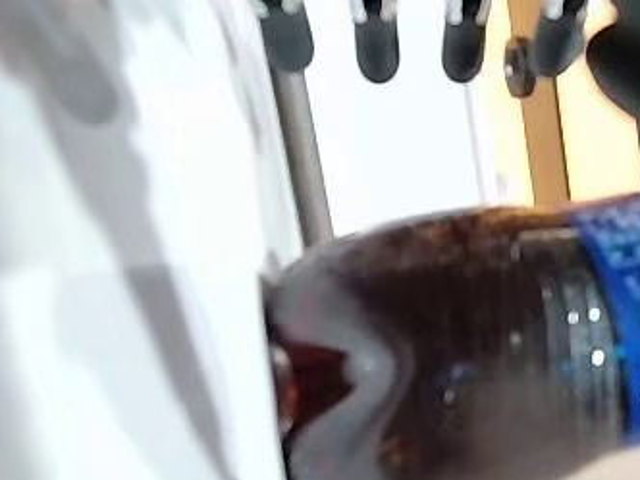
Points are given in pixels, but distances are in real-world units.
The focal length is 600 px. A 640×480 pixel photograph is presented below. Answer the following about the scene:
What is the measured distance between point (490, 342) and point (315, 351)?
2.9 centimetres

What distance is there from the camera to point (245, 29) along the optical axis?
217 millimetres

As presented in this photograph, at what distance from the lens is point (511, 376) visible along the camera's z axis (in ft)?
0.307

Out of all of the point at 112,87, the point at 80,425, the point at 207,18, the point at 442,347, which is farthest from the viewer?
the point at 207,18

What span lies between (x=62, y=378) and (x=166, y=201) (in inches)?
1.34

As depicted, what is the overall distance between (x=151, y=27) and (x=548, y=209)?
0.248 ft

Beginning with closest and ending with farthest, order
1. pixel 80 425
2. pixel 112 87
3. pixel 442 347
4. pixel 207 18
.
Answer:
pixel 80 425, pixel 112 87, pixel 442 347, pixel 207 18

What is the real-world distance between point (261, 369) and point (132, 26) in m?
0.057

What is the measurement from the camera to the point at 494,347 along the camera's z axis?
95 mm

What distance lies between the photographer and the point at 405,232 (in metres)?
0.112

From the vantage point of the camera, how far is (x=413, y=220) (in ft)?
0.382

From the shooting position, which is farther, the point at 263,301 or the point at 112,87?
the point at 263,301

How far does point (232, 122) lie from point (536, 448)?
95mm

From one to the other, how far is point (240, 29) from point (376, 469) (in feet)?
0.490

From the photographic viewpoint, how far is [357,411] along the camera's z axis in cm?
9.7

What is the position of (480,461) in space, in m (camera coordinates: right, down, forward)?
(0.026, 0.036, 0.094)

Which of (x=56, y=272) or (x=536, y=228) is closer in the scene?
(x=56, y=272)

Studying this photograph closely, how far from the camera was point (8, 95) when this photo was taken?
49 mm

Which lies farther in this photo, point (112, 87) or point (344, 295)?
point (344, 295)

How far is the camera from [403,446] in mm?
95

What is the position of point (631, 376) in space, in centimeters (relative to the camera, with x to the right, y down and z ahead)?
(5.2, 2.3, 9.4)

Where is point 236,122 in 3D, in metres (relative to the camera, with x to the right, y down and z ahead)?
(-0.019, -0.028, 0.151)

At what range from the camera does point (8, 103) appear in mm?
49
